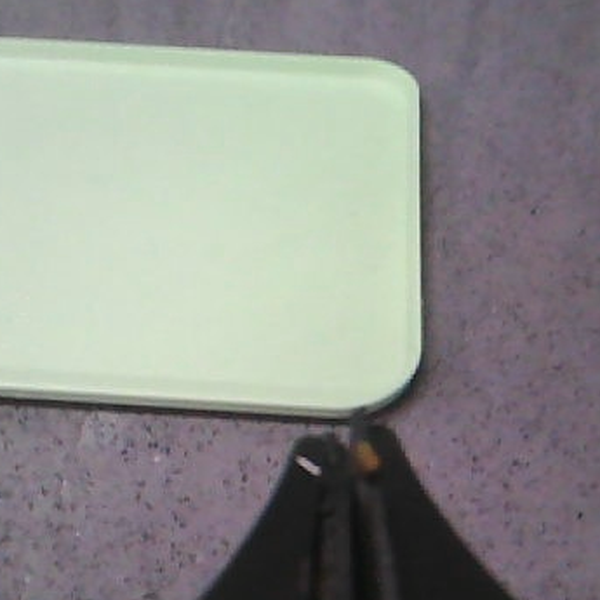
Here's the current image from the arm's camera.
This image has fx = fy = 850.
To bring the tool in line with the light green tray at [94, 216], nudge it left.
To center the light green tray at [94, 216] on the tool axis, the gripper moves 121 mm to the left and 54 mm down.
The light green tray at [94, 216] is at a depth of 419 mm.
